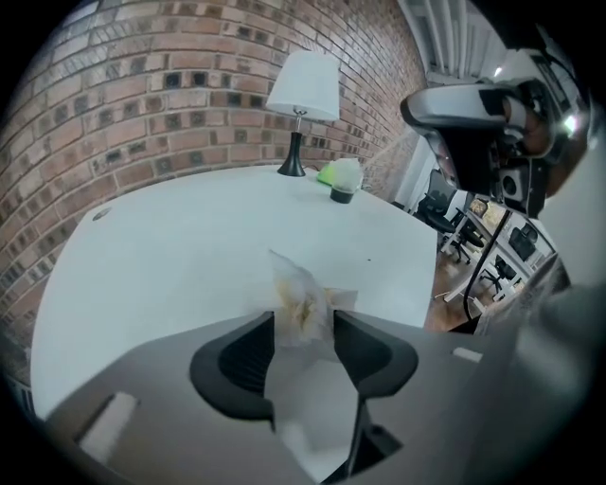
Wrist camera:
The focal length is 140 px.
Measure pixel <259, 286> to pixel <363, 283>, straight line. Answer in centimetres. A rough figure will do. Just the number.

11

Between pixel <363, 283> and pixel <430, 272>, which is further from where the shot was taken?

pixel <430, 272>

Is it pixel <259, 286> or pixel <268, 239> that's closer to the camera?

pixel <259, 286>

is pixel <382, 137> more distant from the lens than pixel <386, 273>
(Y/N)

Y.

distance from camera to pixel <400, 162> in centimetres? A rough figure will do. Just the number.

170

